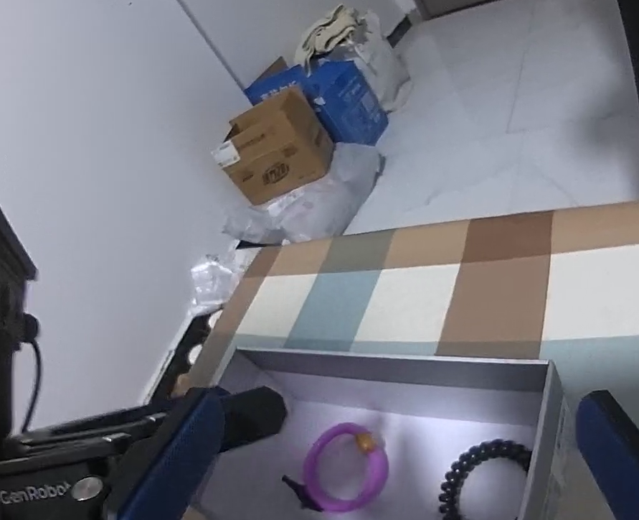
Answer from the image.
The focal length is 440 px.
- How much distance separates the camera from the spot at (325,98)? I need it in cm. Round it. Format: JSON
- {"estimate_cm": 125}
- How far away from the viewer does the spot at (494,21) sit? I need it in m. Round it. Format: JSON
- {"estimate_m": 1.72}
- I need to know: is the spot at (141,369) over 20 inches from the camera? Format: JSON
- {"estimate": true}
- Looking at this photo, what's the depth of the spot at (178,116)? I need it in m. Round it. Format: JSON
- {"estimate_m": 1.18}
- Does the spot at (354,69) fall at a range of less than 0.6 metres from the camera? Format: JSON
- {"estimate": false}
